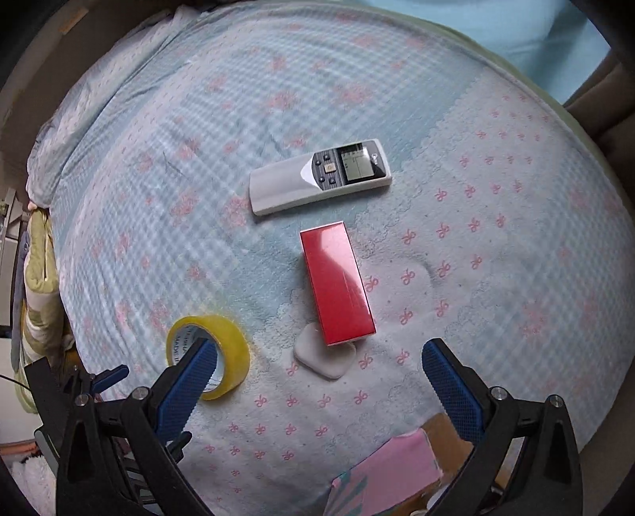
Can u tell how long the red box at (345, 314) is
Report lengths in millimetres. around 101 millimetres
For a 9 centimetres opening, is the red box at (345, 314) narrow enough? yes
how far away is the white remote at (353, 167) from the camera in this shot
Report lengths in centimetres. around 23.5 centimetres
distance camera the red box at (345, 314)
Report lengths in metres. around 0.189 metres
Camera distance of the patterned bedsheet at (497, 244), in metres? around 0.208 metres
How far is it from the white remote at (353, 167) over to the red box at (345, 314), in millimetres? around 149 millimetres
